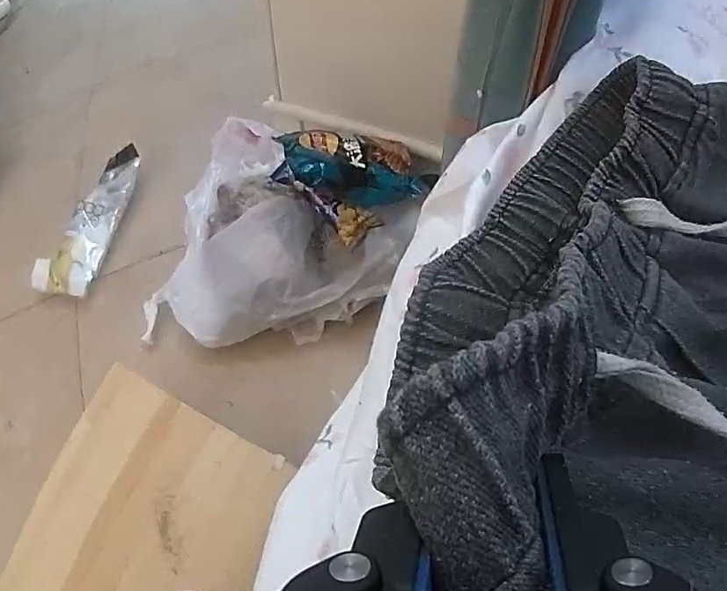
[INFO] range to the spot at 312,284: 27.8 inches
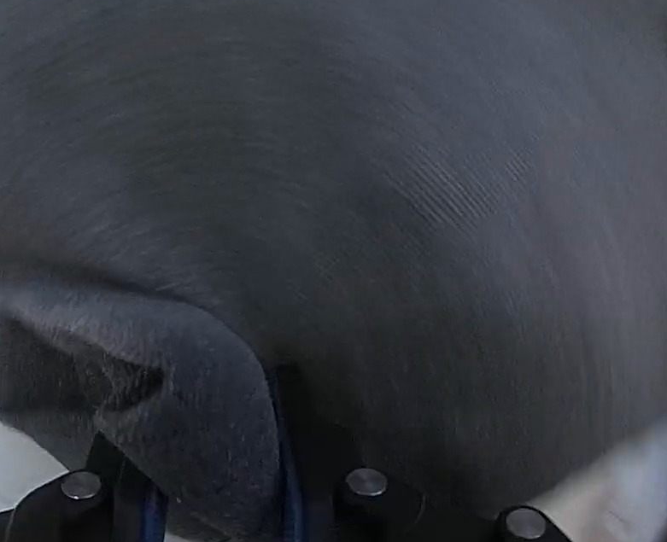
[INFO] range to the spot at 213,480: 3.4 inches
